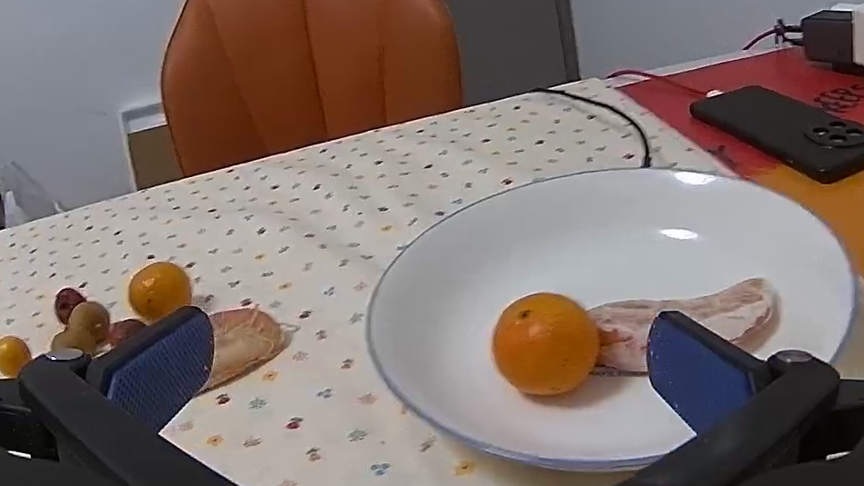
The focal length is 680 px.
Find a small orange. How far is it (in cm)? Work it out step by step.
Position in the image: (546, 341)
Edges: (492, 344), (599, 344)
Apparent size = 599 - 492 = 107 px
Real size ~ 4.2 cm
Depth = focal length * real size / apparent size = 680 * 4.2 / 107 = 26.7 cm
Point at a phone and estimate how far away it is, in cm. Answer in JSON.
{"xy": [829, 148], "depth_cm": 40.0}
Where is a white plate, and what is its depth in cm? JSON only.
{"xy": [597, 239], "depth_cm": 34.9}
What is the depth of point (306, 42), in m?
1.102
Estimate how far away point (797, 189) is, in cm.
38.4
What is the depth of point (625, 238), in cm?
34.4
